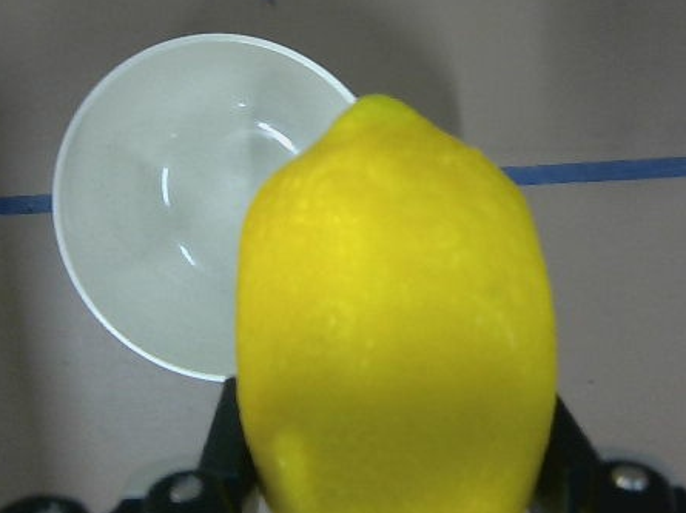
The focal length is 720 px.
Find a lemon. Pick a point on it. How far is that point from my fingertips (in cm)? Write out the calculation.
Where the fingertips would meet: at (384, 412), depth ≈ 16.0 cm
Lemon: at (395, 319), depth ≈ 11.9 cm
Forward = object depth - fingertip depth = 11.9 - 16.0 = -4.1 cm
Right of the fingertips ≈ -0.1 cm
Down from the fingertips ≈ -3.0 cm
Straight-line distance = sqrt(forward^2 + right^2 + down^2) = sqrt((-4.1)^2 + (-0.1)^2 + (-3.0)^2) = 5.1 cm
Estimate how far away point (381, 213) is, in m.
0.124
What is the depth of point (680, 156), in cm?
35.3
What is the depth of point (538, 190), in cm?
36.2
